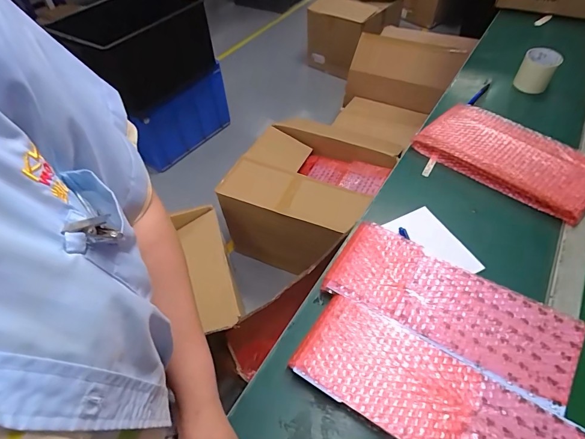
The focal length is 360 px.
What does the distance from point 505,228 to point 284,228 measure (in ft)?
2.346

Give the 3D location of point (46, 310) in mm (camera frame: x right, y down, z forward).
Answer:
(-119, 44, 175)

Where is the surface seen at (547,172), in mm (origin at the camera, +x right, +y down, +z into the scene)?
(458, -85, 625)

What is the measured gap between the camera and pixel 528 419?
0.392 m

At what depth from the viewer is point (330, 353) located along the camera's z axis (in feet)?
1.470

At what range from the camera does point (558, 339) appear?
17.21 inches

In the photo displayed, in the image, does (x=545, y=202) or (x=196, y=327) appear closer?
(x=196, y=327)

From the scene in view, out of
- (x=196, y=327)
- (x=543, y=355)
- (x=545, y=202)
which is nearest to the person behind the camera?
(x=196, y=327)

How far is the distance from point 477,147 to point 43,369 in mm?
735

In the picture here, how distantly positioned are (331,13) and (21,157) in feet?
7.586

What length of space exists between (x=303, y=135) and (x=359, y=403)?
44.88 inches

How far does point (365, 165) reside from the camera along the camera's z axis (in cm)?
135.2

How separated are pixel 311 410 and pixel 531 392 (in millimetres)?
261

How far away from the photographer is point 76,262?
19.4 centimetres

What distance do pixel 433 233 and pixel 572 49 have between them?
869 mm

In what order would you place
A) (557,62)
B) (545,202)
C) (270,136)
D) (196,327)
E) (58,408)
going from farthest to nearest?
(270,136), (557,62), (545,202), (196,327), (58,408)

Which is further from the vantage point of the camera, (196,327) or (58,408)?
(196,327)

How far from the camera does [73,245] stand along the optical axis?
194 mm

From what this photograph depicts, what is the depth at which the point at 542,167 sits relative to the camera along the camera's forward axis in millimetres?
634

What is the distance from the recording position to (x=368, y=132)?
1.456 m

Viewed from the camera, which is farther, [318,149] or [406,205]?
[318,149]

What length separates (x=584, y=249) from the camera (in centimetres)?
55.5

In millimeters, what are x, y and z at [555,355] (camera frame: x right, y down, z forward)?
(323, 166, 428)
